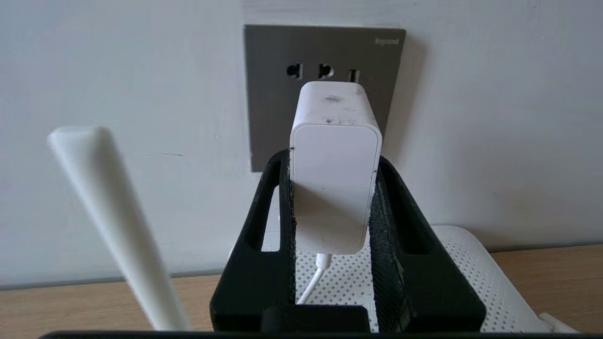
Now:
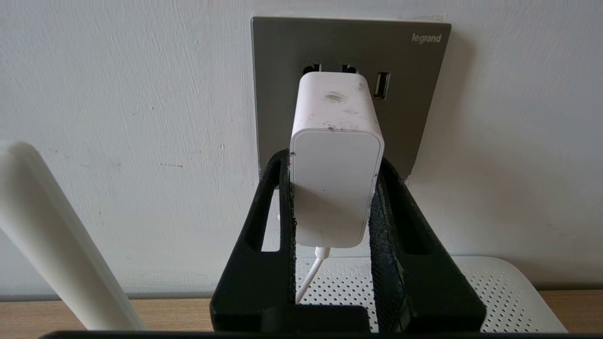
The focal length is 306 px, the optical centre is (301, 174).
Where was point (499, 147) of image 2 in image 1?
[451, 130]
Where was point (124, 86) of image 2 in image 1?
[130, 85]
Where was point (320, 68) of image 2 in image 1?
[301, 68]
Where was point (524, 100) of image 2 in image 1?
[468, 91]
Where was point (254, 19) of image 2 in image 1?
[246, 26]
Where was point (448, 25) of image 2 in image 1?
[404, 30]
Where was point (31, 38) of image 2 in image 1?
[47, 43]
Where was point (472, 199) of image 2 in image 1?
[432, 176]
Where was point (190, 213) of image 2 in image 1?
[188, 198]
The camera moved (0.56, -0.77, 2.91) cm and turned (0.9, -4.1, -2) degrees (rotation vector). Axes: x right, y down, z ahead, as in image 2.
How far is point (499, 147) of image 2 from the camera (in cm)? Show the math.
Same point in image 1: (451, 130)
Lens distortion: small
With the camera's turn undone = (451, 130) rotated by (-0.9, 4.1, 2) degrees = (480, 139)
Disparity in x = 480 - 499 = -19 px
Pixels from centre = 480 - 301 = 179 px
Depth = (focal length * move right - pixels from centre * move ahead) / disparity = (306 * 0.56 - 179 * 2.91) / (-19) = (171.36 - 520.89) / (-19) = -349.53 / (-19) = 18.4 cm
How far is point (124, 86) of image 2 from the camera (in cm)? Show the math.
Same point in image 1: (130, 85)
Lens distortion: small
With the camera's turn undone = (130, 85) rotated by (-0.9, 4.1, 2) degrees = (161, 88)
Disparity in x = 161 - 124 = 37 px
Pixels from centre = 161 - 301 = -140 px
Depth = (focal length * move right - pixels from centre * move ahead) / disparity = (306 * 0.56 - (-140) * 2.91) / 37 = (171.36 - (-407.4)) / 37 = 578.76 / 37 = 15.6 cm
